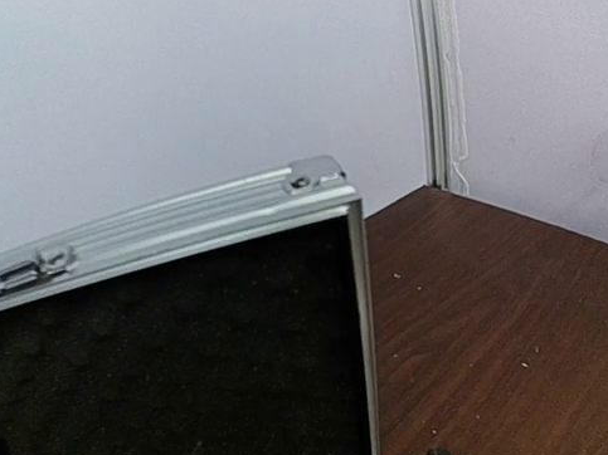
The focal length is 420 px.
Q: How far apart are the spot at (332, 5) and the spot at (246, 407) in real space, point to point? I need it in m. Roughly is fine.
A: Close to 0.48 metres.
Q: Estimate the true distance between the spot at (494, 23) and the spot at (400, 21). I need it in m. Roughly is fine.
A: Somewhere around 0.14 metres.
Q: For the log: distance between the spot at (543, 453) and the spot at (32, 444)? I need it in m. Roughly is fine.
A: Somewhere around 0.33 metres.
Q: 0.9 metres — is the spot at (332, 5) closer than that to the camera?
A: Yep
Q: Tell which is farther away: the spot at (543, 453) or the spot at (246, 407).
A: My answer is the spot at (543, 453).
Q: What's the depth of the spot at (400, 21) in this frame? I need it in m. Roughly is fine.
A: About 0.57 metres from the camera.
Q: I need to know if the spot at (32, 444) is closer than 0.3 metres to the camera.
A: Yep
